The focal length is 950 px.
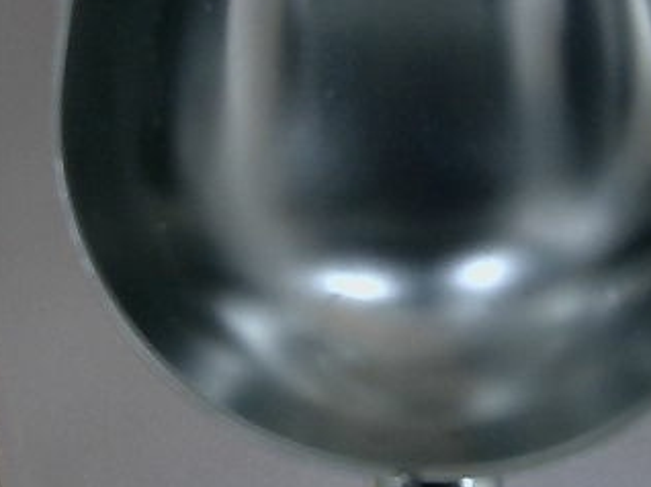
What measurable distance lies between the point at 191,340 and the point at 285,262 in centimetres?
1.5

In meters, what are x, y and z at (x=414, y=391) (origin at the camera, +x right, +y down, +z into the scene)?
(0.011, 0.018, 0.113)

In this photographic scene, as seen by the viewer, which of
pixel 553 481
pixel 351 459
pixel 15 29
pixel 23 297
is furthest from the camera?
pixel 553 481

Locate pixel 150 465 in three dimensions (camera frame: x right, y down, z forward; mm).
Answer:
(-82, 104, 445)

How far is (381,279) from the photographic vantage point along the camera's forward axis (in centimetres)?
11.9

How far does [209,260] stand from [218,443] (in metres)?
0.337

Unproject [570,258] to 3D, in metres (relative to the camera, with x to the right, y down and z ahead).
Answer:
(0.031, 0.002, 0.120)

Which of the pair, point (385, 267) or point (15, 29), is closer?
point (385, 267)

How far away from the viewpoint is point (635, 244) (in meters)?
0.122

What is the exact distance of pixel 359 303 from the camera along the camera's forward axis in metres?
0.118

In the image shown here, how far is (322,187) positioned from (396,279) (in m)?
0.015

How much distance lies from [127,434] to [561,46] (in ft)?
1.169

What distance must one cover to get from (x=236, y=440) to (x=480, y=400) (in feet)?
1.127

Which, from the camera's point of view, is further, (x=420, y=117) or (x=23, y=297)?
(x=23, y=297)

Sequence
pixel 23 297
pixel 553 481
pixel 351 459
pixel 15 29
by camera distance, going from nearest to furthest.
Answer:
pixel 351 459
pixel 15 29
pixel 23 297
pixel 553 481

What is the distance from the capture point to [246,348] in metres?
0.117

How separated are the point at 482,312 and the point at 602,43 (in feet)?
0.130

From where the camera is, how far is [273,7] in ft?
0.400

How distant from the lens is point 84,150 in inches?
4.66

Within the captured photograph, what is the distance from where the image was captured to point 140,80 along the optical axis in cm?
12.0

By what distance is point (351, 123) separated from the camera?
0.400 ft

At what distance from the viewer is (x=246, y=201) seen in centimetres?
12.1
